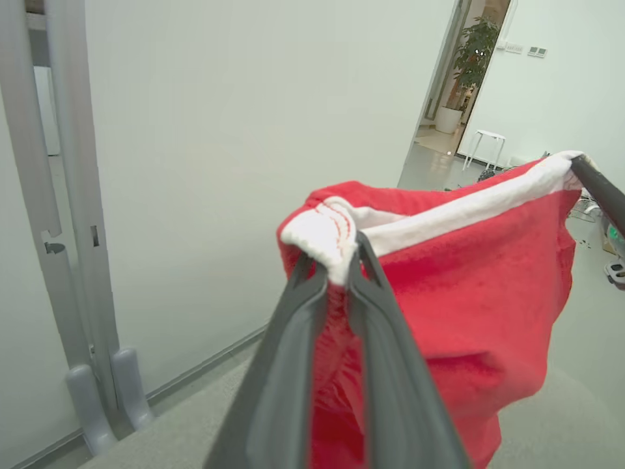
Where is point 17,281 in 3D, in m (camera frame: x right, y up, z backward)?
(-0.404, -0.065, -0.438)

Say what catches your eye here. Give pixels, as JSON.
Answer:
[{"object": "red garment", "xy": [471, 292]}]

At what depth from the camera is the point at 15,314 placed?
456 mm

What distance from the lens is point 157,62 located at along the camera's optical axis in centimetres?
42.9

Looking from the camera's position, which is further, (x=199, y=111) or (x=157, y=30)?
(x=199, y=111)

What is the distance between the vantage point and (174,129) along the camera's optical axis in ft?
1.598

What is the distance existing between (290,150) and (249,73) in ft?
0.615

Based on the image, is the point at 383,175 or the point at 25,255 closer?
the point at 25,255

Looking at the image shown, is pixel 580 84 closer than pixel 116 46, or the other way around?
pixel 116 46

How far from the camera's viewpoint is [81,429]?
63.5cm

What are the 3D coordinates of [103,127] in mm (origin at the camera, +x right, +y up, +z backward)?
(-277, 142, -421)

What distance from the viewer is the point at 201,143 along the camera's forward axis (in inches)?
20.91

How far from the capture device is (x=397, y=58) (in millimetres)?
815

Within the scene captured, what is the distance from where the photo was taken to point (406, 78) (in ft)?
2.915

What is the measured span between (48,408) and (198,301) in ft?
0.994

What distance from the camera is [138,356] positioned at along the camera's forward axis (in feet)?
2.131

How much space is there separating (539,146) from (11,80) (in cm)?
409.0

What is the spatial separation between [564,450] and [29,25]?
0.850 metres
